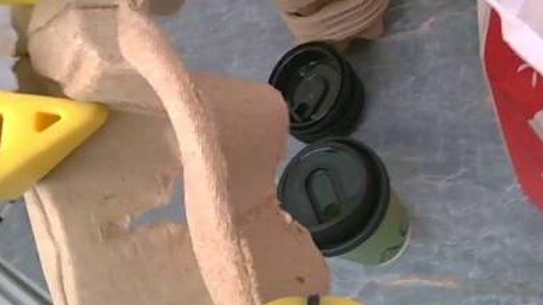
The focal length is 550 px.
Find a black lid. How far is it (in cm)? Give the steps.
Position in the image: (333, 189)
Endpoints: (302, 151), (374, 231)
Apparent size = sqrt((374 - 302)^2 + (231 - 151)^2) = 108 px
Real size: about 8.2 cm
Distance from the camera = focal length * real size / apparent size = 550 * 8.2 / 108 = 41.8 cm
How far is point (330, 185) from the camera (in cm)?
39.4
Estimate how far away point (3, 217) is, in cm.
74.5
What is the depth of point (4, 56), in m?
0.747
